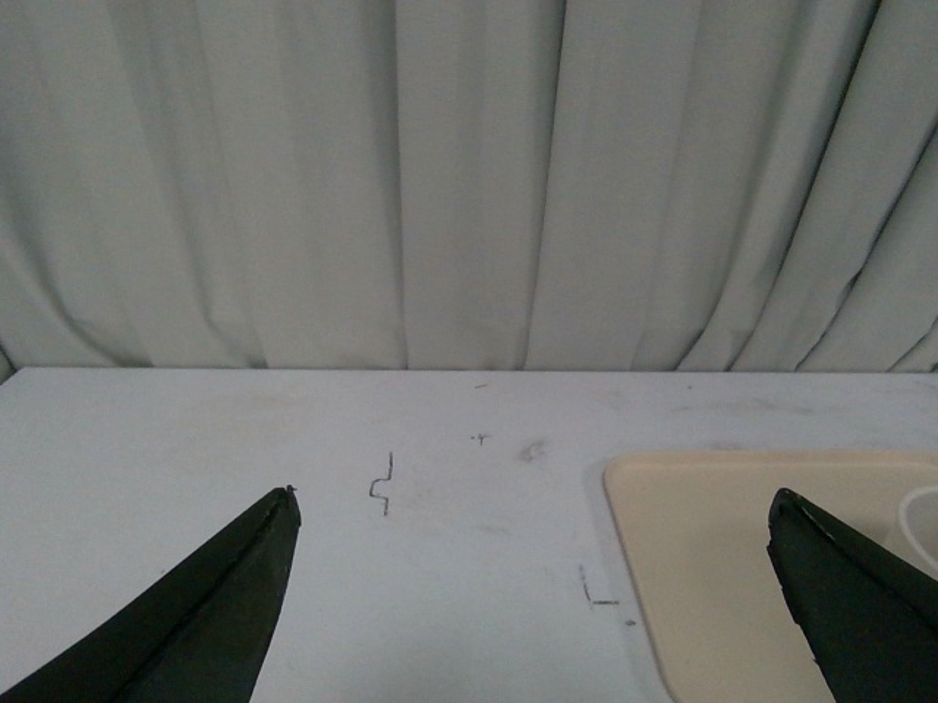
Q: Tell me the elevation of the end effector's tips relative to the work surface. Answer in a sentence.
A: I'd estimate 25.1cm.
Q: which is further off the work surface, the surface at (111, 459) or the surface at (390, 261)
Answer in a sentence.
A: It's the surface at (390, 261).
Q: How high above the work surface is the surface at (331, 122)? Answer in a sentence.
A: It's 25.0cm up.
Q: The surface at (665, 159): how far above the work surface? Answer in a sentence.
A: Its height is 22.6cm.
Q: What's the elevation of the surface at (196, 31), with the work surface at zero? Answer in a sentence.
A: It's 31.1cm up.
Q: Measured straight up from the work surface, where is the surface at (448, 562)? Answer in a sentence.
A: Its height is 0.0cm.
